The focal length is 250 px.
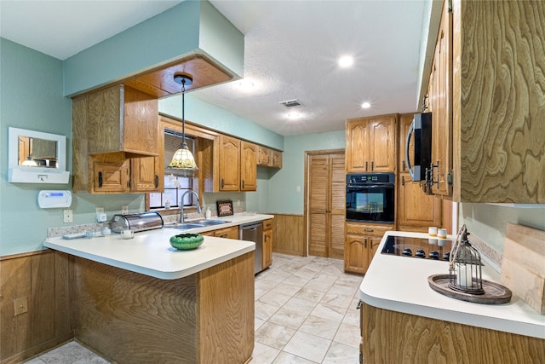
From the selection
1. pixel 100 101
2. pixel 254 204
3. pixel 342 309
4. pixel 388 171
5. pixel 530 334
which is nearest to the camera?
pixel 530 334

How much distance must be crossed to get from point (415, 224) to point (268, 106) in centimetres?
266

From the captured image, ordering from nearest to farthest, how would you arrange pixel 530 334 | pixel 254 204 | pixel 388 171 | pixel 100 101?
pixel 530 334 < pixel 100 101 < pixel 388 171 < pixel 254 204

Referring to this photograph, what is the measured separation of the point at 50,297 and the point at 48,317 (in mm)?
163

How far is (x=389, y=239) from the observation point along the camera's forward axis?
223cm

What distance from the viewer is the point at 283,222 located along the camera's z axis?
5.22 metres

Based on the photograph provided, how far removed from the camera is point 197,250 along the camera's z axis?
5.76ft

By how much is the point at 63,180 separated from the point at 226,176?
6.32ft

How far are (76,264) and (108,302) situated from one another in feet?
1.88

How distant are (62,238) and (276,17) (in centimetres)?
244

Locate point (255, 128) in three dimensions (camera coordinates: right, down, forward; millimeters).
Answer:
(-301, -926, 4316)

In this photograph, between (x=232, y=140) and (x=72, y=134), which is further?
(x=232, y=140)

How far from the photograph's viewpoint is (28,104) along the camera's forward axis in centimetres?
203

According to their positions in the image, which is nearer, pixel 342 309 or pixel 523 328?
pixel 523 328

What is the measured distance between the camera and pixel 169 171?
3332 millimetres

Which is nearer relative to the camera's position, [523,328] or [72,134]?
[523,328]

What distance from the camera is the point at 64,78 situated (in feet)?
7.39

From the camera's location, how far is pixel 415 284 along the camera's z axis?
3.82 feet

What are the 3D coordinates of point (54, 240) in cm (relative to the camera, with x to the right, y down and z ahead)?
(-181, 49, 207)

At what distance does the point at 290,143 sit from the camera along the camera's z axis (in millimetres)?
5262

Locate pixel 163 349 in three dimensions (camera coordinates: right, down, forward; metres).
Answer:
(-0.72, 1.11, 1.65)

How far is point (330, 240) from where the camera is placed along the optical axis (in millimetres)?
4914

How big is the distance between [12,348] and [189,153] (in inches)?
78.9
